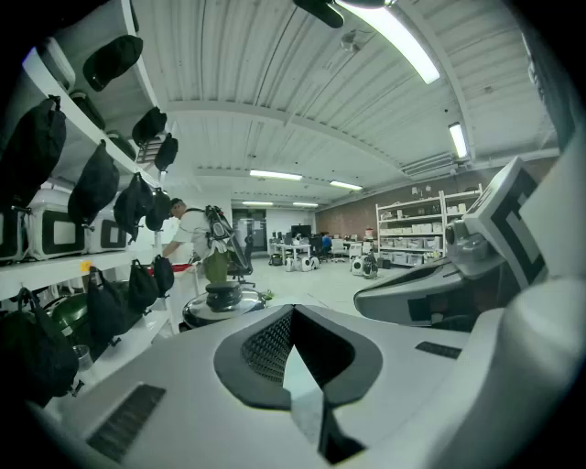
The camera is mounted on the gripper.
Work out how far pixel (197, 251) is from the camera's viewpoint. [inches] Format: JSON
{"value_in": 51}

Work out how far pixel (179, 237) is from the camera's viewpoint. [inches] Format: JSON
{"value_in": 47}

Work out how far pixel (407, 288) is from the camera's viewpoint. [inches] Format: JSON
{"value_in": 3}

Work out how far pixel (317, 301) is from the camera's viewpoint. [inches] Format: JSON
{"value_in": 83}

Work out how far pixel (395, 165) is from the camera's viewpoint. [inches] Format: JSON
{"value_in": 113}

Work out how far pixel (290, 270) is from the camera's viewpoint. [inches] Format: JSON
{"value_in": 162}

